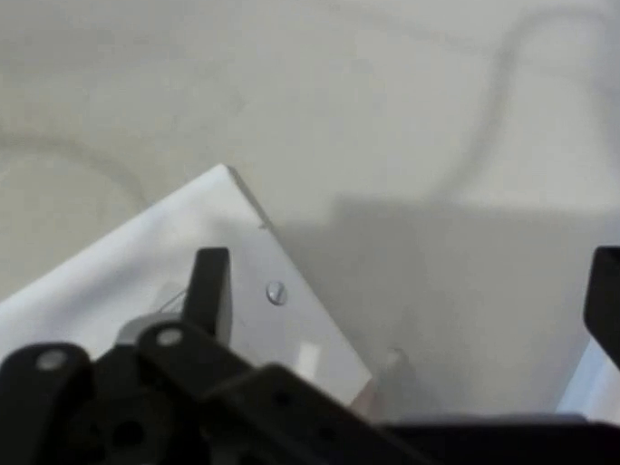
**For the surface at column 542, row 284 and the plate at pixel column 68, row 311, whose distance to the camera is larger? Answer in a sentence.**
In this photo, of the surface at column 542, row 284 and the plate at pixel column 68, row 311, the more distant one is the surface at column 542, row 284.

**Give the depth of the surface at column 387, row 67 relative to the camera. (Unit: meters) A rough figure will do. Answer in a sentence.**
Along the camera's viewing axis, the surface at column 387, row 67 is 0.26m out.

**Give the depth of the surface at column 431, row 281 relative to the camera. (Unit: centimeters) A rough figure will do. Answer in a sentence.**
Looking through the camera, the surface at column 431, row 281 is about 24cm away.

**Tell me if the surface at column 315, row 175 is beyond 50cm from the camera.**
No.

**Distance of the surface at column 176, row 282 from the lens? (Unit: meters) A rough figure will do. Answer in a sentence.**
In this image, the depth of the surface at column 176, row 282 is roughly 0.17m.

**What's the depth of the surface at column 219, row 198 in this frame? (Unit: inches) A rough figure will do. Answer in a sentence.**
The range from the camera to the surface at column 219, row 198 is 7in.

